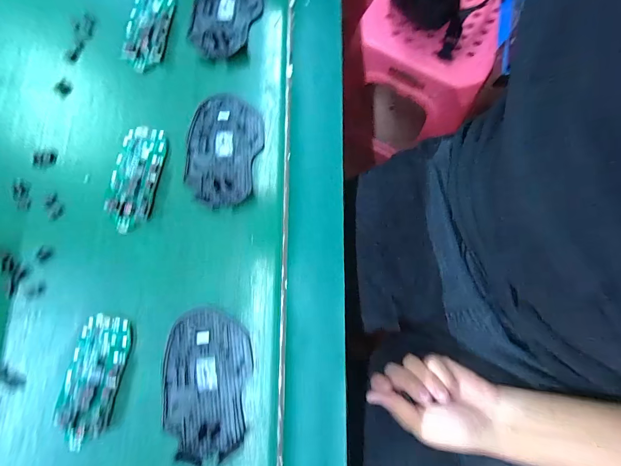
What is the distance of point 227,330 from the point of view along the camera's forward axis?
0.884ft

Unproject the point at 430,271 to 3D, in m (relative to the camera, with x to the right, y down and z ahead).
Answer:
(0.141, 0.045, 0.368)

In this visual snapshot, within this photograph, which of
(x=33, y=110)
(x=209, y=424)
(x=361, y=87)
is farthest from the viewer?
(x=361, y=87)

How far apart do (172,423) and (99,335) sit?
0.321 ft

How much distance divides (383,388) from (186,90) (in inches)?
14.77

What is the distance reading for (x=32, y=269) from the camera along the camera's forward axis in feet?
0.943

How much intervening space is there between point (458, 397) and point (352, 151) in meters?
0.651

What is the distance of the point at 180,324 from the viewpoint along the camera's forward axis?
271 mm

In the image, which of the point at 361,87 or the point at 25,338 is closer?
the point at 25,338

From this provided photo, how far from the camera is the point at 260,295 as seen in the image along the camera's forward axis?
0.279 metres

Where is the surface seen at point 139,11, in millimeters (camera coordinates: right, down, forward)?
(-185, -240, 340)

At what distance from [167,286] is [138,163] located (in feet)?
0.403

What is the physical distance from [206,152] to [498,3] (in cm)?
72.5

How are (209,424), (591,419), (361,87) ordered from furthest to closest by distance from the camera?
(361,87), (591,419), (209,424)

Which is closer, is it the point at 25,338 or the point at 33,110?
the point at 25,338

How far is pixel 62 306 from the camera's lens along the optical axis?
0.910ft

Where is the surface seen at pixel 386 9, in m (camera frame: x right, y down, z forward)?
(0.160, -0.473, 0.662)

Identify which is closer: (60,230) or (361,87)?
(60,230)

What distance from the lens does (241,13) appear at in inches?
13.07

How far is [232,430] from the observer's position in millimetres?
254

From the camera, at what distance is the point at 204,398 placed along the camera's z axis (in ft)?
0.847

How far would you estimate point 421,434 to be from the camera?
0.301 m

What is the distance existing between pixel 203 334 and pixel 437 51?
70.0cm
